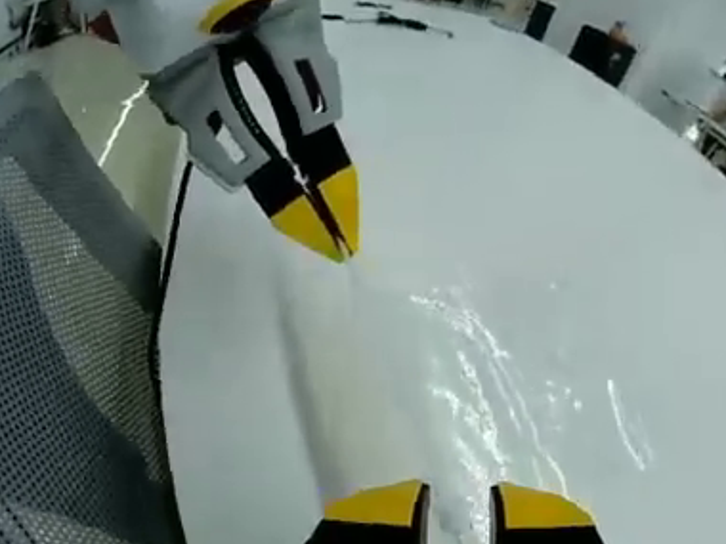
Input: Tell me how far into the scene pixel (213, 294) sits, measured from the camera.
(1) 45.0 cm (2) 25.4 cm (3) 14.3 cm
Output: 2
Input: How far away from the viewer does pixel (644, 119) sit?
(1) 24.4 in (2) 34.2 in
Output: 2
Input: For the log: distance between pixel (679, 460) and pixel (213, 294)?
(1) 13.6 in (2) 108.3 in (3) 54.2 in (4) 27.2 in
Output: 1
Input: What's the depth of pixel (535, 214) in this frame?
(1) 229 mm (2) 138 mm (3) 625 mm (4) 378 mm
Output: 4
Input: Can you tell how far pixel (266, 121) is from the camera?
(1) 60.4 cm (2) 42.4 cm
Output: 2
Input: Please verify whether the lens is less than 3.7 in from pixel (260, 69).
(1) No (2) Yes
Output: 1
